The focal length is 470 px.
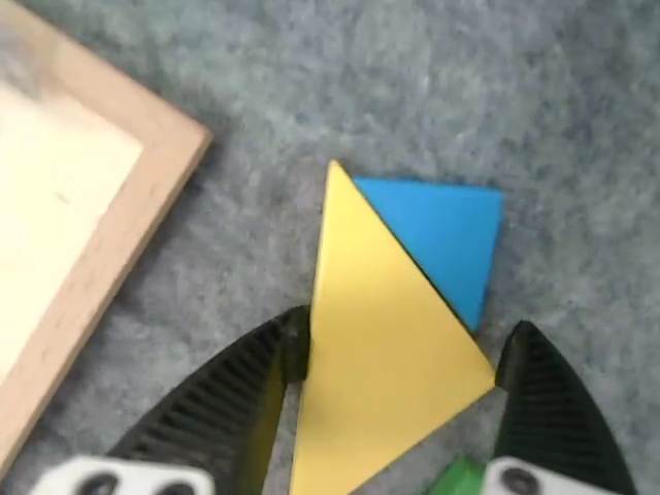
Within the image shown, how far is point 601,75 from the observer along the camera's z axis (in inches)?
9.48

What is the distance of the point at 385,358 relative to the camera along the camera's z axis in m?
0.243

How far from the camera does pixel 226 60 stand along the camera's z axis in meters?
0.234

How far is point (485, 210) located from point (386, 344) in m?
0.084

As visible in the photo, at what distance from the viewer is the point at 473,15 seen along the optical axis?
0.233 meters

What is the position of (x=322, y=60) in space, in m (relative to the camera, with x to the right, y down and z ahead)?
(-0.002, -0.091, 0.235)

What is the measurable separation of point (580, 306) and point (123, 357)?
0.816ft

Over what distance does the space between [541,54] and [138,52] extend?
0.659ft

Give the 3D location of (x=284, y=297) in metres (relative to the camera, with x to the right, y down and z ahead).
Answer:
(-0.022, 0.029, 0.251)

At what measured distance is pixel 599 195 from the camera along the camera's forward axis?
25.0cm

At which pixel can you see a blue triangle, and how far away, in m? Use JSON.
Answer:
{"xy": [444, 242], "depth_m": 0.237}

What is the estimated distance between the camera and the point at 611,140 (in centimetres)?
24.6

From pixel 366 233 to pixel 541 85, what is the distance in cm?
11.8

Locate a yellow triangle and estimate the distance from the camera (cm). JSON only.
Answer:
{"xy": [387, 339], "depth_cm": 24.2}

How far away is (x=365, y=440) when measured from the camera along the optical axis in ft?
0.821

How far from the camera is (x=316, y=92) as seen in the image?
23.8 cm
